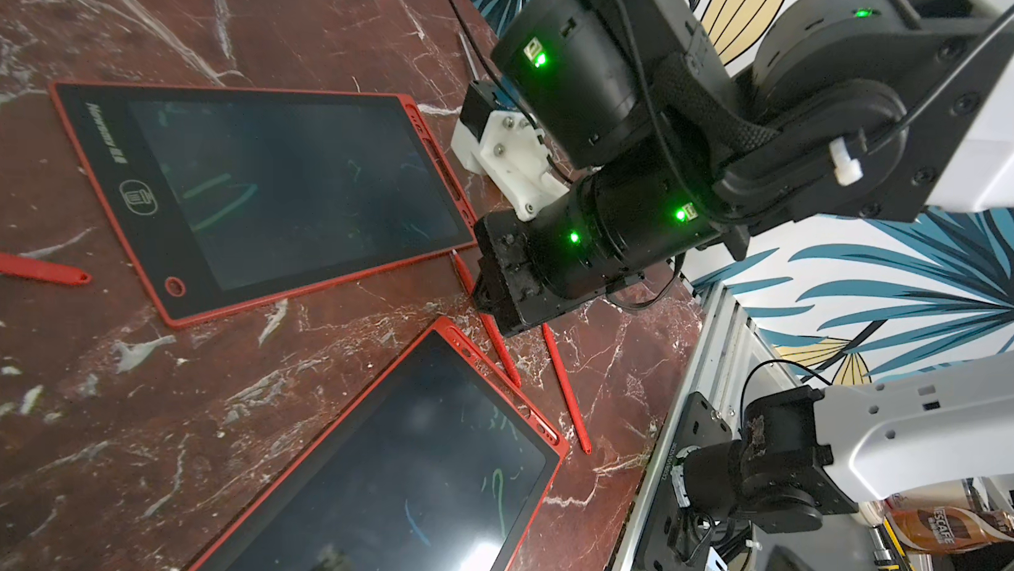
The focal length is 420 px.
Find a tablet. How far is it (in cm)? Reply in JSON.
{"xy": [268, 194], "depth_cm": 27.2}
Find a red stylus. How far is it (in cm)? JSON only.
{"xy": [577, 420], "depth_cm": 36.3}
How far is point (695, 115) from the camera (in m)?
0.158
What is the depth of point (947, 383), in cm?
25.9
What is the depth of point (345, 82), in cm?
34.5
